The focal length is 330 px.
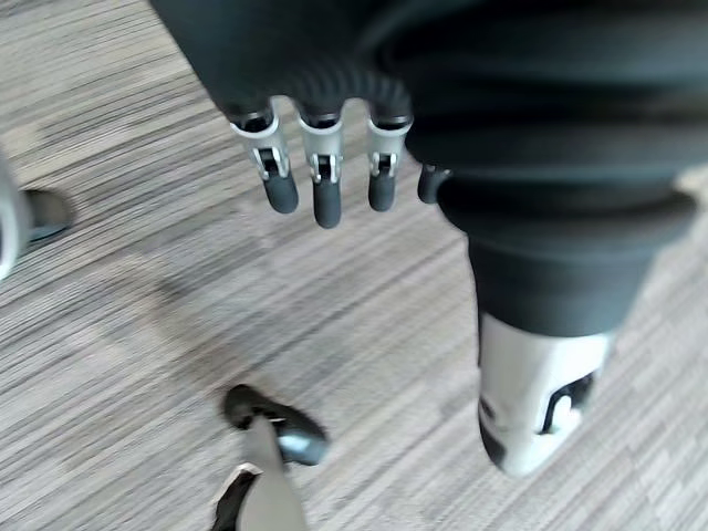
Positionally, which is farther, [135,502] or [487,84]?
[135,502]

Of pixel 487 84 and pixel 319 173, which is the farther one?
pixel 319 173

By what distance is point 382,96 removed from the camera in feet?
0.271

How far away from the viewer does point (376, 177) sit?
0.614 ft

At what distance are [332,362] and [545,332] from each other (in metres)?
0.538

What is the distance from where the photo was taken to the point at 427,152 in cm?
6.2

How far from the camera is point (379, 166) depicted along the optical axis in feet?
0.584

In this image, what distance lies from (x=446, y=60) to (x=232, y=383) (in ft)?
1.807

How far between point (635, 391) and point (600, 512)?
0.286m

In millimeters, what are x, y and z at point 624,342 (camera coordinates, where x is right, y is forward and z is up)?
(601, 776, -160)

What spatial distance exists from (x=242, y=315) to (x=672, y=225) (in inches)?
21.20

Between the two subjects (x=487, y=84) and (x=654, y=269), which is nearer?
(x=487, y=84)

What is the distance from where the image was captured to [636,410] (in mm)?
783

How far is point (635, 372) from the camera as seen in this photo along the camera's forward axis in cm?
78.5

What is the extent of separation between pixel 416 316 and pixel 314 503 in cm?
35.8

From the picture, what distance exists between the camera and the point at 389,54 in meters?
0.067

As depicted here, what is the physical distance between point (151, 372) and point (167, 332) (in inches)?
2.40

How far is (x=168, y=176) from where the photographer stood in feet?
1.645

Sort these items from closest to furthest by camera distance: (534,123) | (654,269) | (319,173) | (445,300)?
(534,123), (319,173), (445,300), (654,269)

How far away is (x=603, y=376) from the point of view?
75.4 centimetres

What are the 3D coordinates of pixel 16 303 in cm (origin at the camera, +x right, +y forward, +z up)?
(-47.1, 44.4, -4.1)

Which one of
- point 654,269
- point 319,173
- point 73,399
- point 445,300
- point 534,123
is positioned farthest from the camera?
point 654,269

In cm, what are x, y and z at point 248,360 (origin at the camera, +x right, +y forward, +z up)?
(-18.5, 52.8, -13.7)
